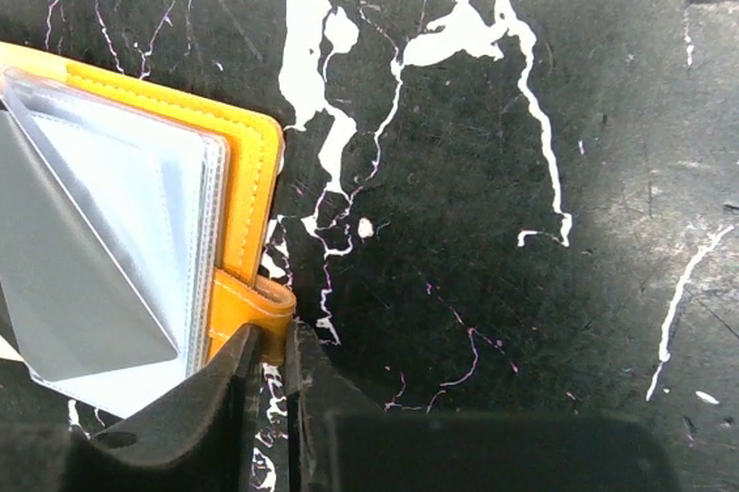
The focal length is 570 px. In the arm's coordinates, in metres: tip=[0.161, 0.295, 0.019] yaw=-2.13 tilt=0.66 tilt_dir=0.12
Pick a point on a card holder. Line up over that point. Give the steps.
Card holder: at (190, 253)
Spot straight below the gripper: (270, 335)
Offset right in the picture ≈ -0.018 m
Offset up in the picture ≈ 0.023 m
Picture right, in the arm's axes = (cos(yaw), sin(yaw)) = (cos(-2.13), sin(-2.13)) = (-0.531, -0.848)
Picture up, in the arm's axes = (-sin(yaw), cos(yaw)) = (0.848, -0.531)
Move = offset right × picture right + offset up × picture up = -0.018 × (-0.531, -0.848) + 0.023 × (0.848, -0.531) = (0.029, 0.003) m
New position = tip + move = (0.161, 0.295) + (0.029, 0.003) = (0.190, 0.298) m
Length of the move = √(0.029² + 0.003²) = 0.029 m
Lined up before the move (within 0.02 m)? 0.029 ≥ 0.02, so no
